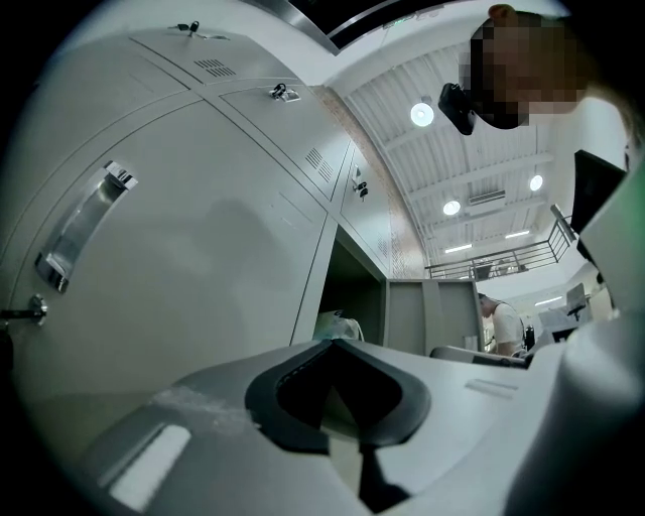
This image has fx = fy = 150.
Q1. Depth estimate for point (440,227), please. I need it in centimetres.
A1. 409.2

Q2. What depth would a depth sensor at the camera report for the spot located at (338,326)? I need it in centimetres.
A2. 31.0

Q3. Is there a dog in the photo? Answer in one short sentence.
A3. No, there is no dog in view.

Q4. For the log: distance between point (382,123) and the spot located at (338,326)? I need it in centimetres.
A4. 425.1

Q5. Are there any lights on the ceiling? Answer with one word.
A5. Yes

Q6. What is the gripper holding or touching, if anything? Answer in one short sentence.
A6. The gripper doesn't appear to be holding anything.

